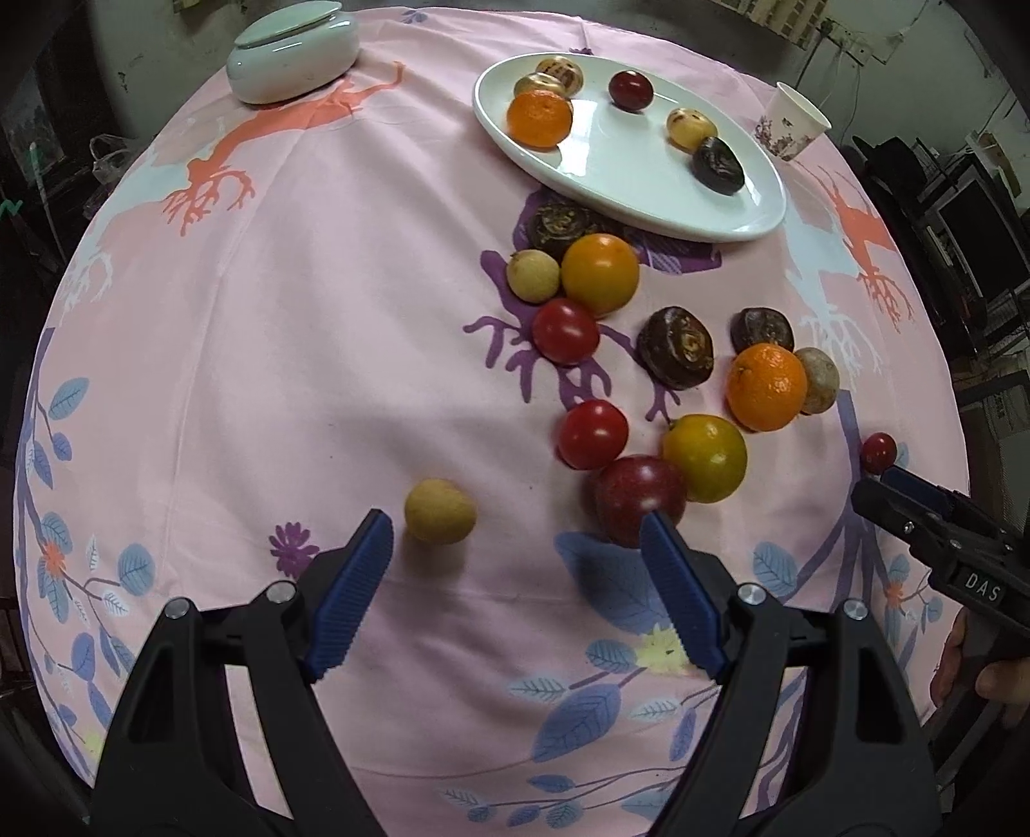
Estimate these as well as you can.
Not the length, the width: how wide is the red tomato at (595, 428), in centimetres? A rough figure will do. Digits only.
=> 3
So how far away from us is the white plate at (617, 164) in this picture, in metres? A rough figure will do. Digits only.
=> 0.24
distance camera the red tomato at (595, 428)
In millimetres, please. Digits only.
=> 164
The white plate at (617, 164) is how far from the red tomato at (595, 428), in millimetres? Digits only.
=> 209
